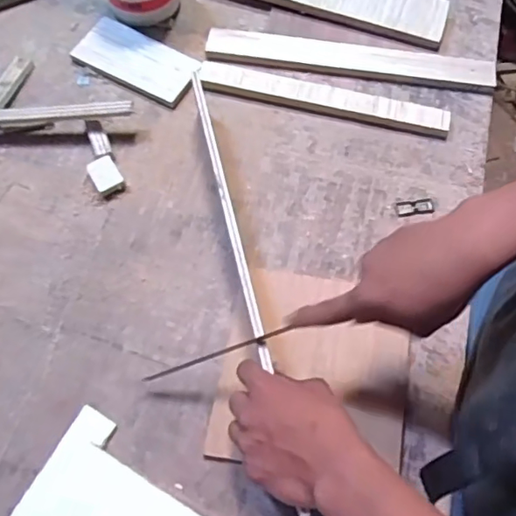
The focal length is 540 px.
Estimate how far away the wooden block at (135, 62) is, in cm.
69.8
